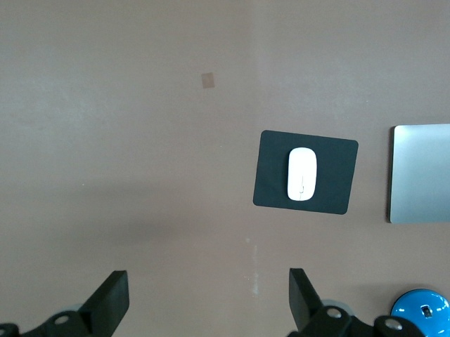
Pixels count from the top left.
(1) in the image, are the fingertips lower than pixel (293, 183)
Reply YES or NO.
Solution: YES.
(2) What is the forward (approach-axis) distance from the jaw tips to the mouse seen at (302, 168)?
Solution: It's 16in.
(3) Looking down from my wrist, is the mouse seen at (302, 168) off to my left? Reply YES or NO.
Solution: NO
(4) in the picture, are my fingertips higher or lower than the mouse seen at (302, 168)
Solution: The fingertips are lower in the picture.
